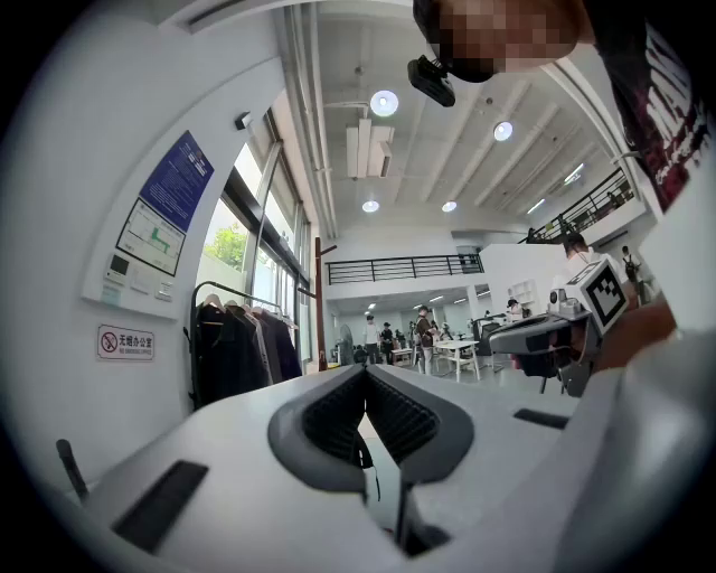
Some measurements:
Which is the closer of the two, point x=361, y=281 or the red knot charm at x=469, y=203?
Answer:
not in view
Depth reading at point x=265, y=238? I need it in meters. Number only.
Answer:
2.0
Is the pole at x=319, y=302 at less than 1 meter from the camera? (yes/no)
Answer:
yes
